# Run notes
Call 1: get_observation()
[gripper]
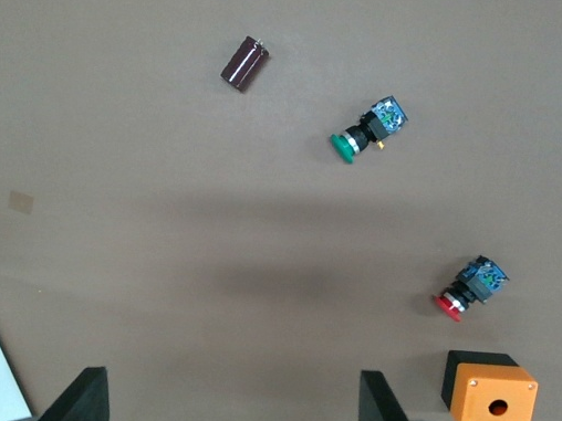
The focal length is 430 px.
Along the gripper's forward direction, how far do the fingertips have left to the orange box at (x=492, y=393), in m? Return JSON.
{"value_m": 0.292}
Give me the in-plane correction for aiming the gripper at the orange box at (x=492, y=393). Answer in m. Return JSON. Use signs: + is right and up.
{"right_m": 0.268, "up_m": -0.166}
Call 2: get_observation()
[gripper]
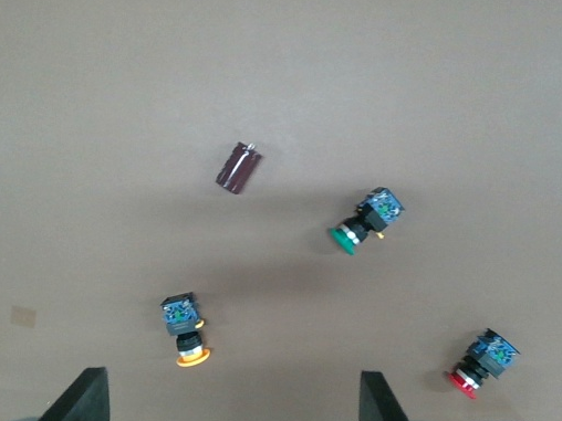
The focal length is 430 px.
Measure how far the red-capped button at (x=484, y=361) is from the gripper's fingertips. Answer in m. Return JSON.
{"value_m": 0.425}
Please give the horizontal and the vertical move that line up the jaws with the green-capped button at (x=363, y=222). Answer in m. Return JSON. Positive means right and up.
{"right_m": 0.120, "up_m": 0.026}
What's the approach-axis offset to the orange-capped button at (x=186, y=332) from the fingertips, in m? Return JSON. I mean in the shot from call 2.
{"value_m": 0.311}
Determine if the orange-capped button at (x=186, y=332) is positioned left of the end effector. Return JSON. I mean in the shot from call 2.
{"value": true}
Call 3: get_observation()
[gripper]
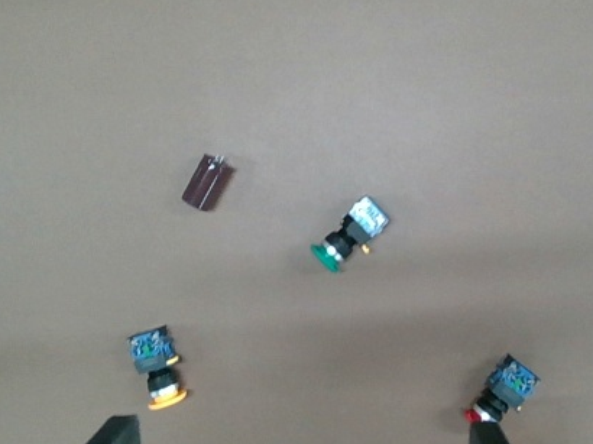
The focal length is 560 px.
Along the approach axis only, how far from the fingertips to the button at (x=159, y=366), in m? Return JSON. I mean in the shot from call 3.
{"value_m": 0.384}
